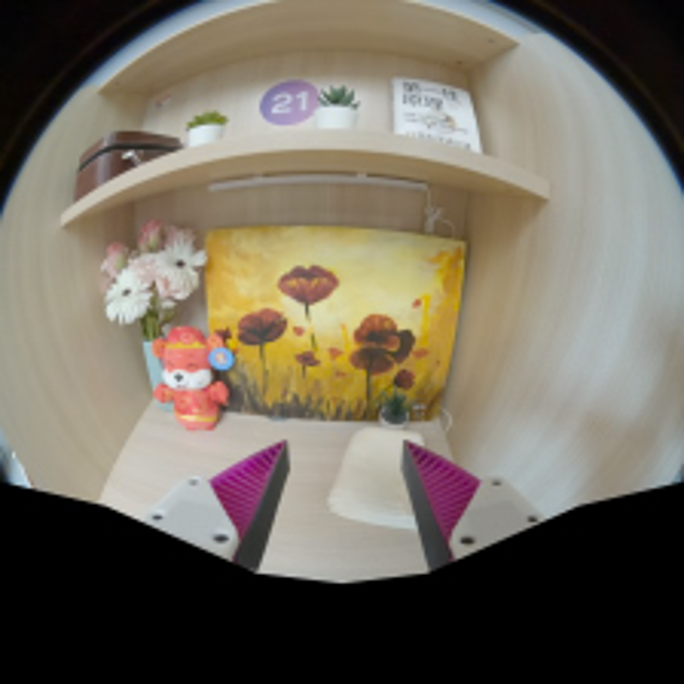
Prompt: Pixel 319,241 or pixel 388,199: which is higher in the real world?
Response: Pixel 388,199.

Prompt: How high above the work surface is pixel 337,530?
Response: ~0.000m.

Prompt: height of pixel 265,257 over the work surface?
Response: ~0.334m.

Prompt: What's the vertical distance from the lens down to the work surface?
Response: ~0.442m.

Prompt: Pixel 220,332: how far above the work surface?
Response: ~0.195m.

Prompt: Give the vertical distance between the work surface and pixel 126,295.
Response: ~0.316m.

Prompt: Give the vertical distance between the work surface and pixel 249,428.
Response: ~0.000m.

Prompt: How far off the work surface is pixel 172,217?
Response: ~0.430m.

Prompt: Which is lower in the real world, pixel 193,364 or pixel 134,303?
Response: Pixel 193,364.

